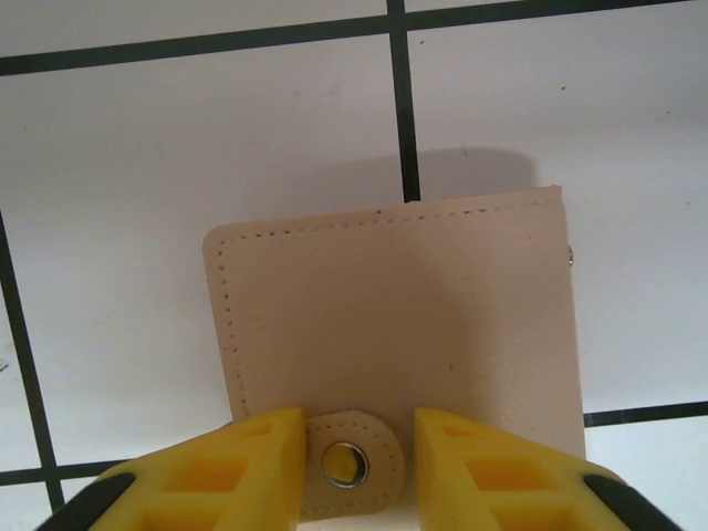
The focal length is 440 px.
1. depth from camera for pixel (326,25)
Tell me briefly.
The camera is separated from pixel (326,25) by 9.7 centimetres.
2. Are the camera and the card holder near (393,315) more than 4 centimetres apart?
yes
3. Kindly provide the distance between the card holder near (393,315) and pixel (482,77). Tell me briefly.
Straight-line distance, the card holder near (393,315) to pixel (482,77): 5.8 centimetres.
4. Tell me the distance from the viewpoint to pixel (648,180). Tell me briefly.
The image puts pixel (648,180) at a depth of 10.2 centimetres.
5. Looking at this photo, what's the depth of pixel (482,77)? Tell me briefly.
Pixel (482,77) lies at roughly 9.9 centimetres from the camera.
